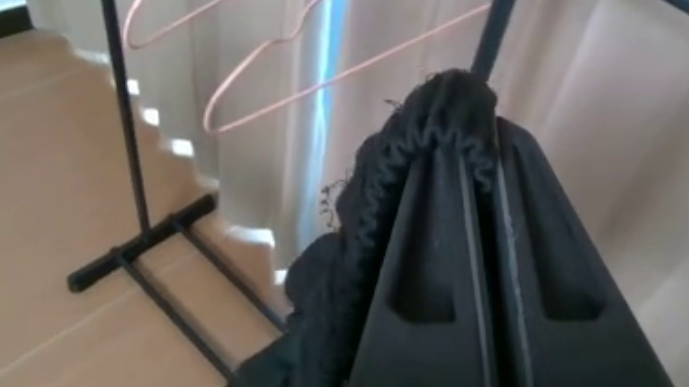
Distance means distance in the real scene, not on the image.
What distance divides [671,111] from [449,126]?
0.67 metres

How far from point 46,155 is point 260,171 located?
2.306 ft

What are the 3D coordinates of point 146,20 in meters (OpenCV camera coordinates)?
(-0.474, -0.422, 1.508)

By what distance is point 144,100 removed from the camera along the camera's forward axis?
1890 millimetres

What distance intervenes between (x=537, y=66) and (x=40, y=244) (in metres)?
1.35

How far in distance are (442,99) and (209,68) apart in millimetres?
1351

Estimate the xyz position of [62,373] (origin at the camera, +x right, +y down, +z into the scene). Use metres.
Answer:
(-0.600, 0.387, 1.404)

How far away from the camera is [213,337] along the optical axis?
1482 millimetres

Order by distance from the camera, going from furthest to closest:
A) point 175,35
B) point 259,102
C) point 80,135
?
1. point 80,135
2. point 175,35
3. point 259,102

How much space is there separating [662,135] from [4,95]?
1887 millimetres

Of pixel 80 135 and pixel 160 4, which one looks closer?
pixel 160 4

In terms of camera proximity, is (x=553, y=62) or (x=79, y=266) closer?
(x=553, y=62)

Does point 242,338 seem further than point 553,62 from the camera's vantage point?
Yes

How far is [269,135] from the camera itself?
54.71 inches

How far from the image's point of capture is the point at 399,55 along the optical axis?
93.7 centimetres

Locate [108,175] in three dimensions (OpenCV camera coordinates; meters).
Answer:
(-0.648, -0.053, 1.769)

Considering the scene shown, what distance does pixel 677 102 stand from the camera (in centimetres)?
65.1

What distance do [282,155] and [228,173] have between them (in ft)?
0.63

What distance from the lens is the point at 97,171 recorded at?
177.6 centimetres

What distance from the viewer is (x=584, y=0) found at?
621mm

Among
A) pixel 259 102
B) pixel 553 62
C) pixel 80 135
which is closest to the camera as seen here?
pixel 553 62

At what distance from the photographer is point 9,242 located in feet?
5.26

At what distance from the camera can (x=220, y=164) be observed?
1.51 metres
